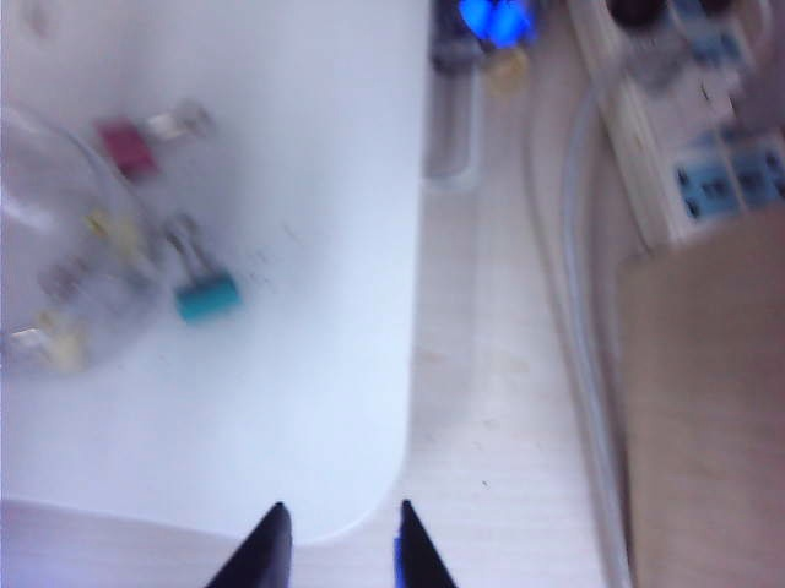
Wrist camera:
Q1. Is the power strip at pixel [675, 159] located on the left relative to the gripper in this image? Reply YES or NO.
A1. NO

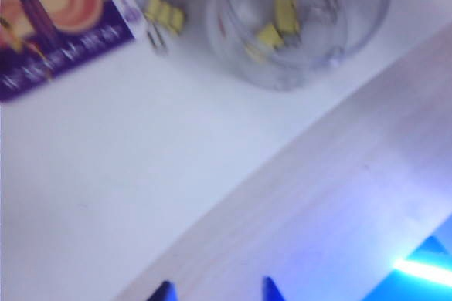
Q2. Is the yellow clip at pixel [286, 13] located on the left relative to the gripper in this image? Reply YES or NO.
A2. NO

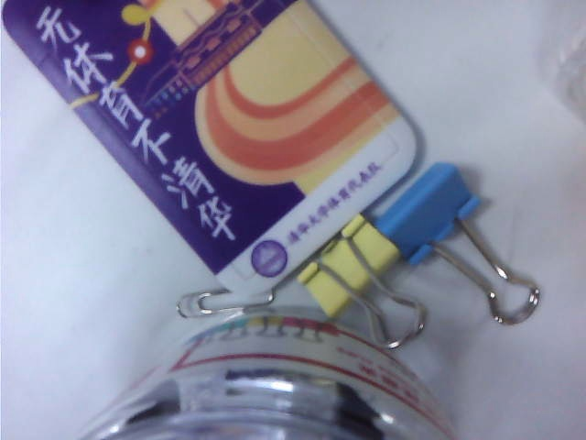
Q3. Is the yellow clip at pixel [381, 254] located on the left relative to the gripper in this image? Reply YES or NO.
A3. NO

